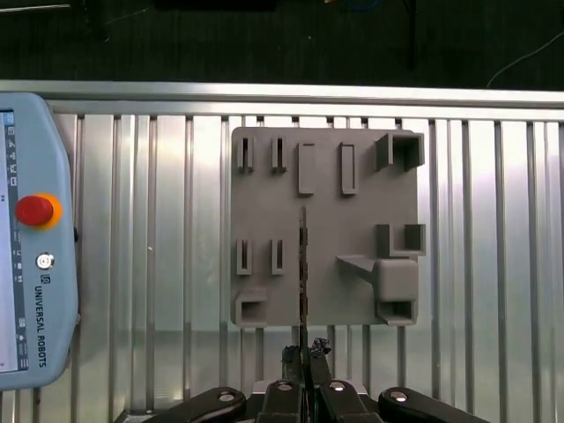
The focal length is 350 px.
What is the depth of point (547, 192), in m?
0.406
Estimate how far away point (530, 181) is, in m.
0.406
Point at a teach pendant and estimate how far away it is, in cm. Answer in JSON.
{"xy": [35, 239], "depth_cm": 34.3}
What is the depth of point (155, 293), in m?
0.380
